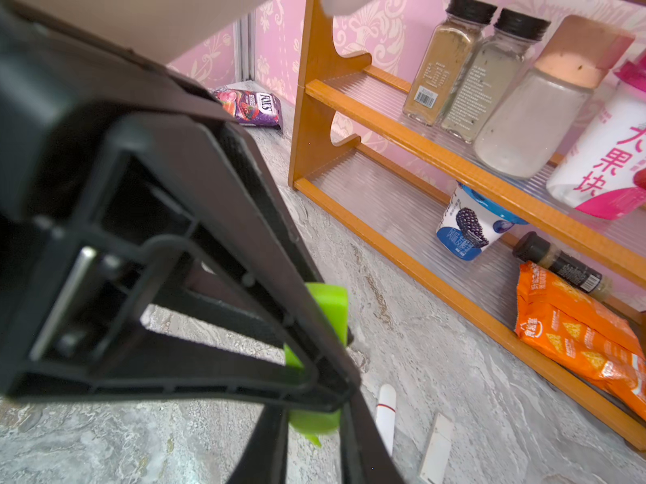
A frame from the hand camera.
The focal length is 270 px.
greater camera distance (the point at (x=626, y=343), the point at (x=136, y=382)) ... The point at (x=626, y=343)
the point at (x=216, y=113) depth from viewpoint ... 7.5 centimetres
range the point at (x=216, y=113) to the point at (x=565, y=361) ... 38.7 centimetres
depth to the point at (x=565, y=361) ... 29.5 centimetres
